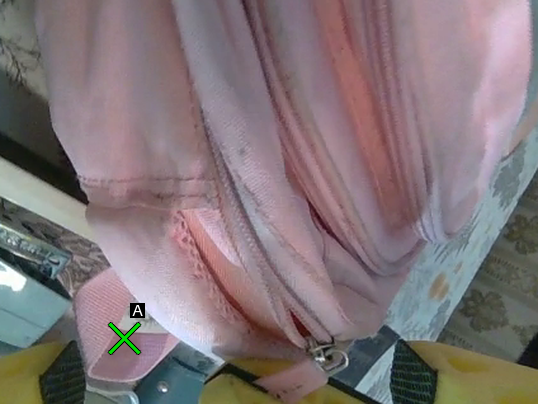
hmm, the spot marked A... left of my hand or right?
Left.

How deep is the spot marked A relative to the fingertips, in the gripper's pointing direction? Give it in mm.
105 mm.

